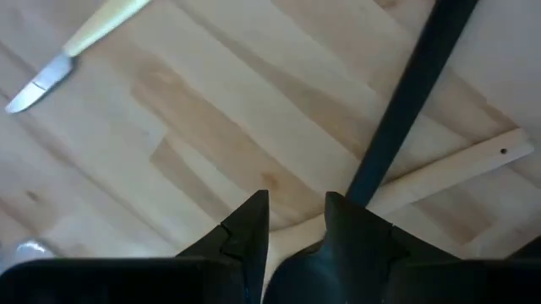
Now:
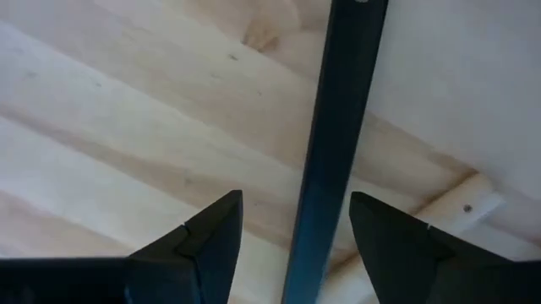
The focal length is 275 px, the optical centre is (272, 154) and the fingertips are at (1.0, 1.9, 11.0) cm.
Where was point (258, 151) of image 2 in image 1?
[357, 78]
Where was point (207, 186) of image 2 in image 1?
[317, 97]
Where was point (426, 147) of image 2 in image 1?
[483, 100]
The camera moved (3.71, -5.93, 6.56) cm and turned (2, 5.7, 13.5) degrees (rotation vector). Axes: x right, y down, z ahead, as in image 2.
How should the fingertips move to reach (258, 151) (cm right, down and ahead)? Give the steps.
In image 1: (357, 78)
Lens distortion: small
Corrected for the turn = (357, 78) rotated by (-2, -5.7, -13.5) degrees = (309, 76)
Disparity in y = 76 - 151 = -75 px
Pixels from centre = 76 - 154 = -78 px
Depth = (focal length · move down - pixels from centre · move ahead) / disparity = (275 · (-5.93) - (-78) · 6.56) / (-75) = (-1630.75 - (-511.68)) / (-75) = -1119.07 / (-75) = 14.9 cm
Right of the camera = (x - centre x) · depth / focal length = (258 - 272) · 14.9 / 275 = -0.8 cm
Down from the camera = (y - centre y) · depth / focal length = (151 - 154) · 14.9 / 275 = -0.2 cm
From the fingertips = (right, down, depth) - fingertips = (-0.8, -0.2, 14.9) - (1.0, 1.9, 11.0) = (-1.8, -2.1, 3.9) cm
Between the fingers? no
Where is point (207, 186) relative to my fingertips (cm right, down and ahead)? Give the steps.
In image 1: (317, 97)
Lens distortion: small
Corrected for the turn = (317, 97) rotated by (-2, -5.7, -13.5) degrees = (276, 102)
Disparity in y = 102 - 186 = -84 px
Pixels from centre = 102 - 154 = -52 px
Depth = (focal length · move down - pixels from centre · move ahead) / disparity = (275 · (-5.93) - (-52) · 6.56) / (-84) = (-1630.75 - (-341.12)) / (-84) = -1289.63 / (-84) = 15.4 cm
Right of the camera = (x - centre x) · depth / focal length = (207 - 272) · 15.4 / 275 = -3.6 cm
Down from the camera = (y - centre y) · depth / focal length = (186 - 154) · 15.4 / 275 = 1.8 cm
From the fingertips = (right, down, depth) - fingertips = (-3.6, 1.8, 15.4) - (1.0, 1.9, 11.0) = (-4.6, -0.1, 4.4) cm
Between the fingers? no
